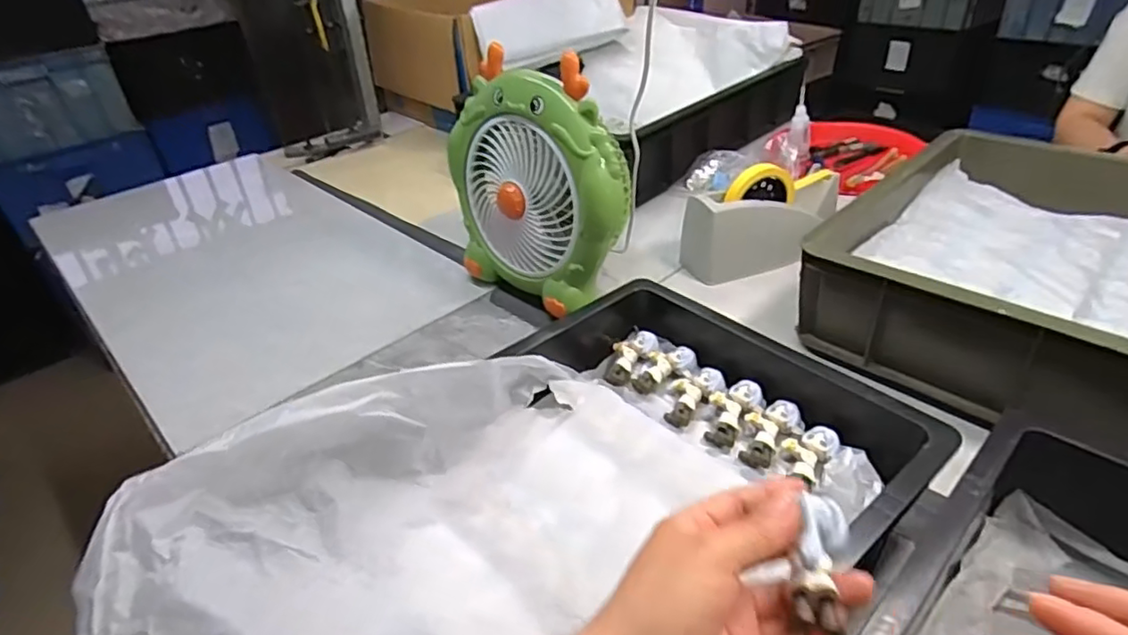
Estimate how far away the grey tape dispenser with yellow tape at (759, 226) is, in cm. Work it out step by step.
Opposite edges: (680, 238), (838, 196)
Real span ≈ 19.9 cm
Apparent span = √((838 − 680)² + (238 − 196)²) = 163 px
Focal length ≈ 620 px
Depth = focal length × real span ÷ apparent span = 620 × 19.9 ÷ 163 = 75.7 cm
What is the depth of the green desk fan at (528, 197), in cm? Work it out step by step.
Opposite edges: (563, 52), (563, 317)
Real span ≈ 29.5 cm
Apparent span = 317 − 52 = 265 px
Depth = focal length × real span ÷ apparent span = 620 × 29.5 ÷ 265 = 69.0 cm
